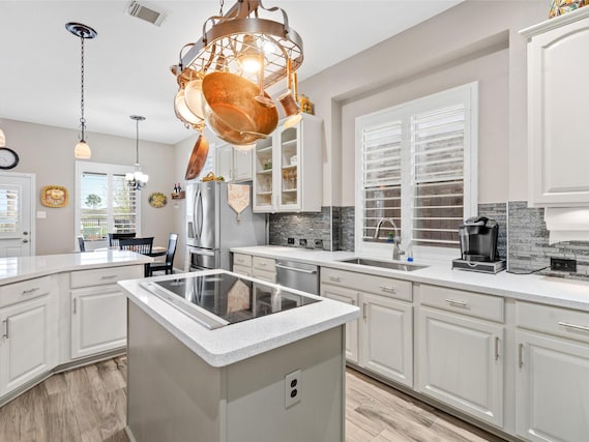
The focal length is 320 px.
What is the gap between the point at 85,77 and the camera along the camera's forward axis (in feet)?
12.0

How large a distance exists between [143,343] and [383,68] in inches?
115

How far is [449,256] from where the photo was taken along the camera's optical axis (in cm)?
267

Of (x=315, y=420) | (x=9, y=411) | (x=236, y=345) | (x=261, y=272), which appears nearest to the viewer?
(x=236, y=345)

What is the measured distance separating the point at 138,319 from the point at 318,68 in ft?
10.1

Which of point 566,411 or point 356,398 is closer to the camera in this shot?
point 566,411

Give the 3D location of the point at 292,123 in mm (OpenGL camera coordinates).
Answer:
(-10, 391, -1294)

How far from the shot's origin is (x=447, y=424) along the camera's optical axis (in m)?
1.99

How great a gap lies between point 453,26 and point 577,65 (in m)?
1.08

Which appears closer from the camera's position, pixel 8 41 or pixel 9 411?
pixel 9 411

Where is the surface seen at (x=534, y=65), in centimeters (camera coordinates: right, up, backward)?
(137, 89, -187)

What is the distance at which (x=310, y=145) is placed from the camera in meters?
3.50

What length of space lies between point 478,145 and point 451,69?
708 mm

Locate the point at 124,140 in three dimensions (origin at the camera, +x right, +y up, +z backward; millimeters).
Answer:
(-3325, 1580, -6239)

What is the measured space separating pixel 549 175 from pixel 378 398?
178 centimetres

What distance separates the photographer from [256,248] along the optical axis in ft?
12.6

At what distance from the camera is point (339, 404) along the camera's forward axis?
1.33 metres

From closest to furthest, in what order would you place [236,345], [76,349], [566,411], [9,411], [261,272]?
1. [236,345]
2. [566,411]
3. [9,411]
4. [76,349]
5. [261,272]

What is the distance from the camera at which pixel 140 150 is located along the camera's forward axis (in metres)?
6.43

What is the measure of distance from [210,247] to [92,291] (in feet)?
4.53

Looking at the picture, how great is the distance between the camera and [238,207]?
13.1 ft

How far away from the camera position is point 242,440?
102 centimetres

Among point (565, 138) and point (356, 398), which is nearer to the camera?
point (565, 138)
